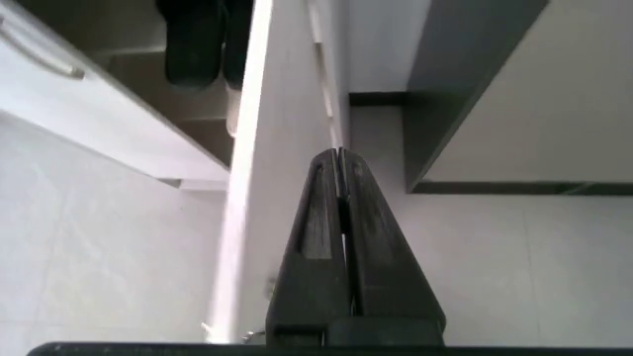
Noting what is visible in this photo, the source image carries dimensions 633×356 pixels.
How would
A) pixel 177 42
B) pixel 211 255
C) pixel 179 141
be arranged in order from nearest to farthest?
pixel 177 42, pixel 179 141, pixel 211 255

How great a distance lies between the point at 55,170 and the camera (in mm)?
1075

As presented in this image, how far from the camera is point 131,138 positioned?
64.2cm

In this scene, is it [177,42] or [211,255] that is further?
[211,255]

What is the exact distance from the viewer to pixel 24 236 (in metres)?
1.02

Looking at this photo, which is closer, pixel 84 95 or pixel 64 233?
pixel 84 95

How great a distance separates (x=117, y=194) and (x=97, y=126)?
0.51 meters

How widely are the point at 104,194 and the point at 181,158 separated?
44.6cm

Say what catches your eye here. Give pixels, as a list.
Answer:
- door [277, 148]

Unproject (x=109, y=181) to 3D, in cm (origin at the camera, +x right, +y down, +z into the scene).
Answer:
(-65.5, 1.6, 103.1)

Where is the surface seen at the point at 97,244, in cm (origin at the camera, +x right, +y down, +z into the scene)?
(-65.4, 20.7, 97.2)

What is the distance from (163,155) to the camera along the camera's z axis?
749 millimetres

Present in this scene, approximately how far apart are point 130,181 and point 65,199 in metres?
0.23

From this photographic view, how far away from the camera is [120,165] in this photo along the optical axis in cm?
104.1

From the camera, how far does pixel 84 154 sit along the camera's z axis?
1075 millimetres

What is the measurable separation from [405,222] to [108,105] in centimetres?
79.3

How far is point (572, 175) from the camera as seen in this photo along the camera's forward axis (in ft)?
2.45

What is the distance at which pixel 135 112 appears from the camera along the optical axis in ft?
1.66
